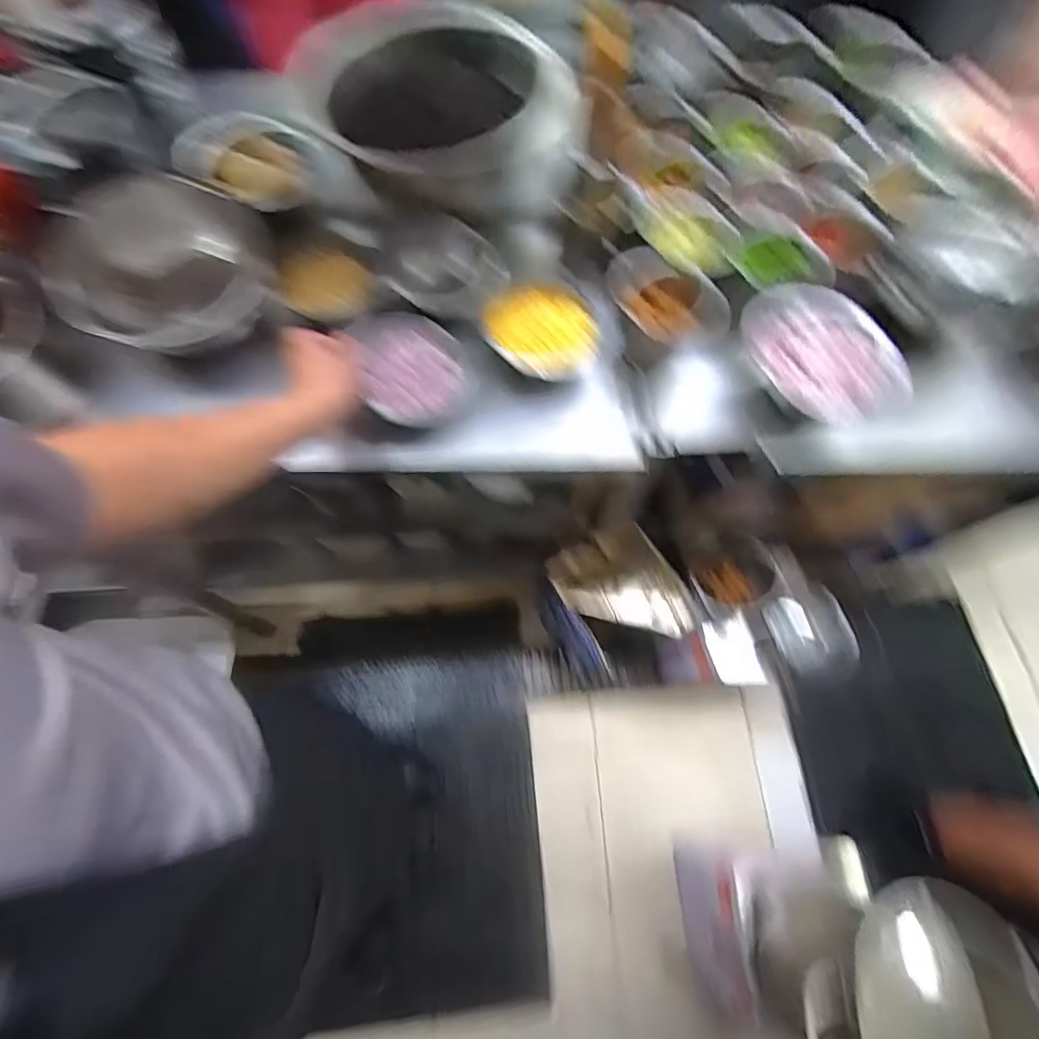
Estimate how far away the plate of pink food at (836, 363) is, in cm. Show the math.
Opposite edges: (743, 354), (902, 354)
Actual size: about 20.7 cm
Apparent size = 902 - 743 = 159 px
Focal length: about 520 px
Distance from the camera = focal length * actual size / apparent size = 520 * 20.7 / 159 = 67.7 cm
